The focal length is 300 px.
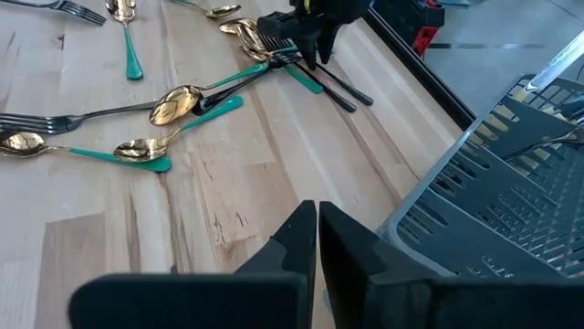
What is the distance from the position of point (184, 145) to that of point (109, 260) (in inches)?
5.37

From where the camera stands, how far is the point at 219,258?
0.265 meters

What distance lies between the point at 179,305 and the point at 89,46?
0.476m

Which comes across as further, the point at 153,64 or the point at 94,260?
the point at 153,64

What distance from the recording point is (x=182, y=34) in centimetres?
45.9

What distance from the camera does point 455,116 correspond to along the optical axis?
0.481 meters

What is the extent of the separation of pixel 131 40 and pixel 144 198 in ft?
0.876

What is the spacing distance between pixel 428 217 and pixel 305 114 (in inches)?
9.36

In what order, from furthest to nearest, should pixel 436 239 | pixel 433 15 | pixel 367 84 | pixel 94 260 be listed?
pixel 433 15, pixel 367 84, pixel 94 260, pixel 436 239

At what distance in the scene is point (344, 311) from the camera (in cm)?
7.3

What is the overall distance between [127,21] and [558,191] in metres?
0.565

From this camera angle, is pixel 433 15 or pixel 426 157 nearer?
pixel 426 157

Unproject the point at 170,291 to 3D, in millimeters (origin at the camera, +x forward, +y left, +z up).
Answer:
(34, 14, -15)

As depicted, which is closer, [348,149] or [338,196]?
[338,196]

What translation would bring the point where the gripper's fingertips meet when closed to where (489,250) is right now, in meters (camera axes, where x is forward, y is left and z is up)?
(0.082, -0.118, -0.038)

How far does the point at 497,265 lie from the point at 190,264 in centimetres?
23.2

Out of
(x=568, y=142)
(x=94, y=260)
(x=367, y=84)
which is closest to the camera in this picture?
(x=94, y=260)

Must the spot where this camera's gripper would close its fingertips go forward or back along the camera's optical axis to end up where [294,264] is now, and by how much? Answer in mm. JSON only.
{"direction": "back", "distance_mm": 48}

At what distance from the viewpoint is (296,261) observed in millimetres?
63

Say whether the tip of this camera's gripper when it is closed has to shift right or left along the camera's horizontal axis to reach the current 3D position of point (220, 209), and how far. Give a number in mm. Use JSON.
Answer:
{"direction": "left", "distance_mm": 80}

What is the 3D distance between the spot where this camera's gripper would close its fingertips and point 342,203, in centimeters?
22.9

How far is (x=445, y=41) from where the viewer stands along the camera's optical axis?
2.379 metres

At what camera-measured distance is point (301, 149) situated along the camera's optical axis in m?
0.368

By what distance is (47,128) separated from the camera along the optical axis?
300 millimetres

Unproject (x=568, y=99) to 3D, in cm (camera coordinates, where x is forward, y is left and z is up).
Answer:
(32.0, -30.2, 6.9)

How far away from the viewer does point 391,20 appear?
190.5cm

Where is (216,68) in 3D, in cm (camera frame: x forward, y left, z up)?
(42.7, 10.7, 13.7)
